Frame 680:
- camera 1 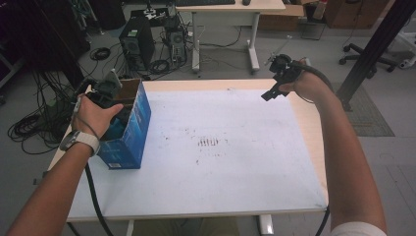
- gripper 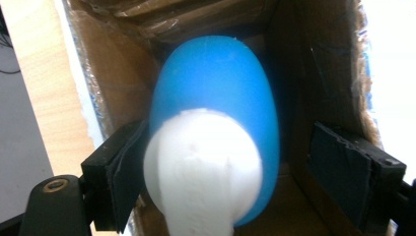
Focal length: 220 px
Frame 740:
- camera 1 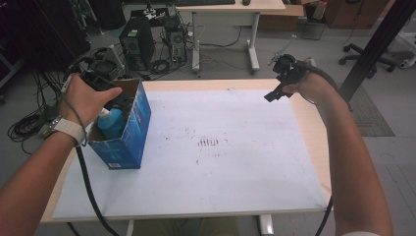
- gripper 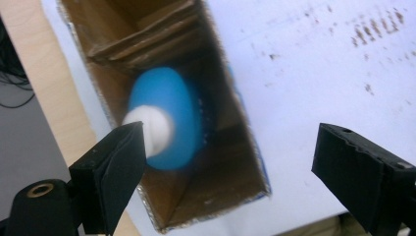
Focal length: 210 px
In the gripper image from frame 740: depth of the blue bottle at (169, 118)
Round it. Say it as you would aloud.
fifteen centimetres
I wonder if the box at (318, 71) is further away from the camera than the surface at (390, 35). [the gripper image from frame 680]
no
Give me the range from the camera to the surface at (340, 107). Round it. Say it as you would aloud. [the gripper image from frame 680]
nine centimetres
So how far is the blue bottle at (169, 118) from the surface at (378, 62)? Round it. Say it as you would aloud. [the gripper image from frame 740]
thirty-two centimetres
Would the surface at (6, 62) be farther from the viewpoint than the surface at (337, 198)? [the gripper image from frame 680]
yes
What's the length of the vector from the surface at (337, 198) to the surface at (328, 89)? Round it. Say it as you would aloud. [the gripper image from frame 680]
five centimetres
